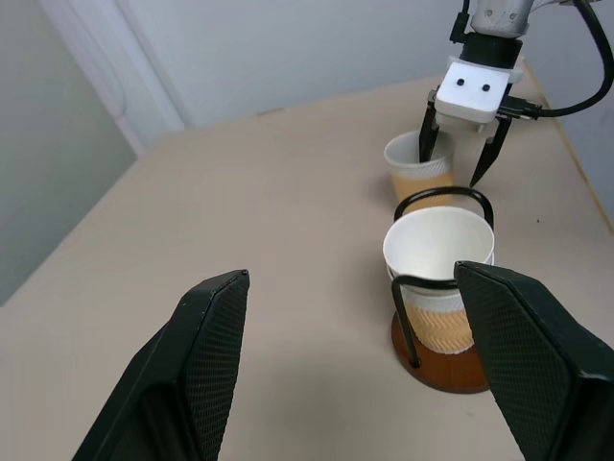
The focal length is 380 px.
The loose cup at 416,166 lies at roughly 37 cm from the camera.
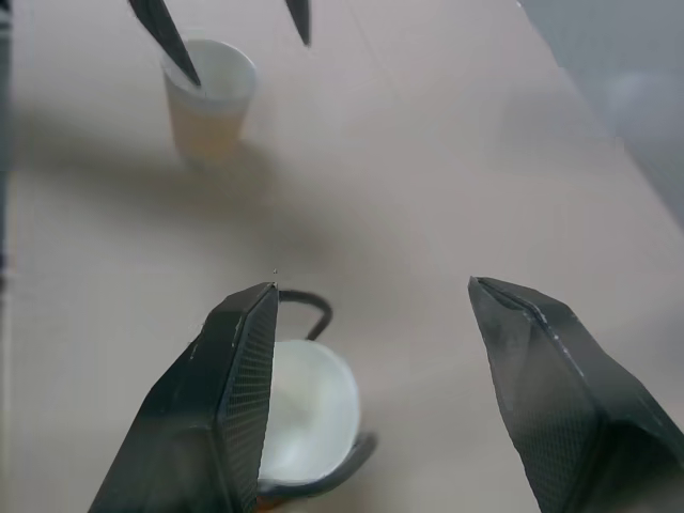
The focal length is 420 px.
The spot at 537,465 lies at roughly 7 cm from the camera.
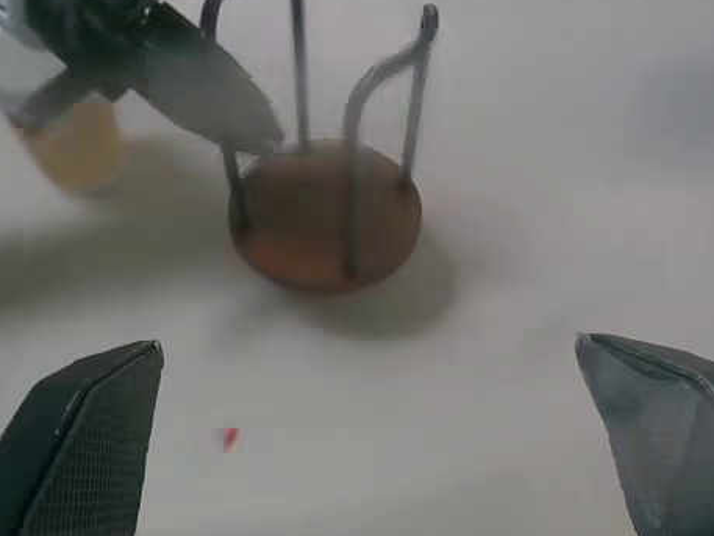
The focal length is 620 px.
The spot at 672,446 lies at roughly 8 cm from the camera.
